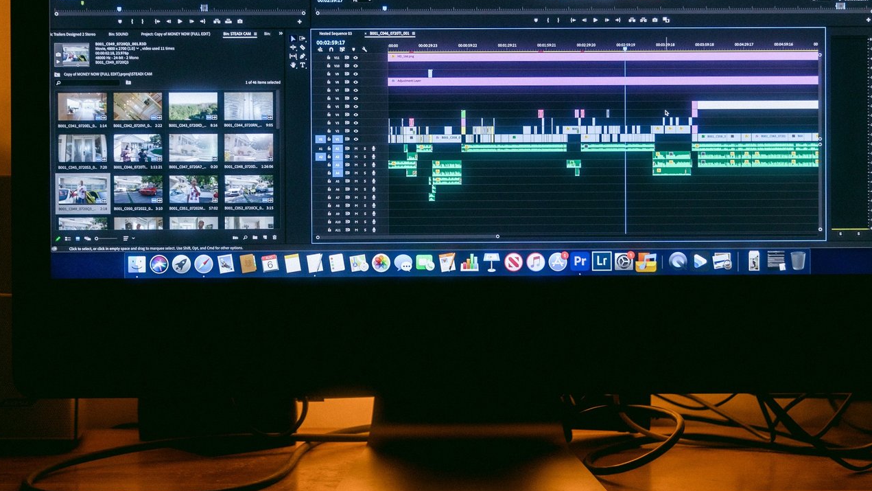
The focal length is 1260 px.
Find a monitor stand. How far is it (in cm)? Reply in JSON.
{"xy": [468, 450], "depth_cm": 93.1}
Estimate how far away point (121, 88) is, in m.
0.902
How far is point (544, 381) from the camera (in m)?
0.903
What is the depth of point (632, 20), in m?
0.905
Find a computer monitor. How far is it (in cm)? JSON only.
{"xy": [465, 80], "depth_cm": 90.8}
